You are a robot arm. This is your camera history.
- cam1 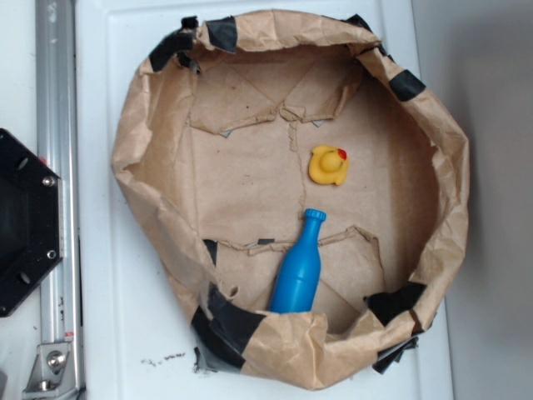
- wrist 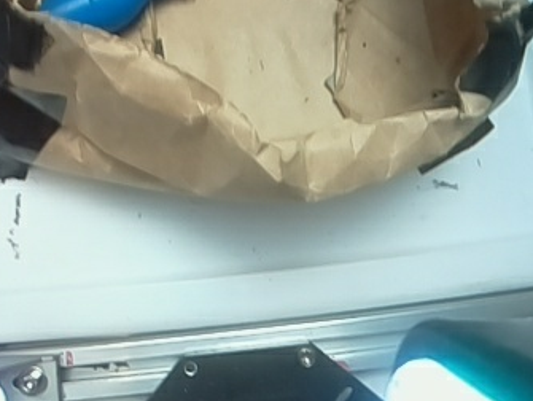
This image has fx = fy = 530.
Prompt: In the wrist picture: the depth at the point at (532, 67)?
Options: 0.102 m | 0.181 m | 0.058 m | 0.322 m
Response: 0.322 m

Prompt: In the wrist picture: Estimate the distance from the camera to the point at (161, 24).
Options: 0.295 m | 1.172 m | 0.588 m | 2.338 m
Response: 0.295 m

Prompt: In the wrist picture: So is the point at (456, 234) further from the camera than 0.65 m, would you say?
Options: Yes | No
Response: No

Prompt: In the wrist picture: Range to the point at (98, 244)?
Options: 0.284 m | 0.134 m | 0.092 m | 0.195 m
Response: 0.284 m

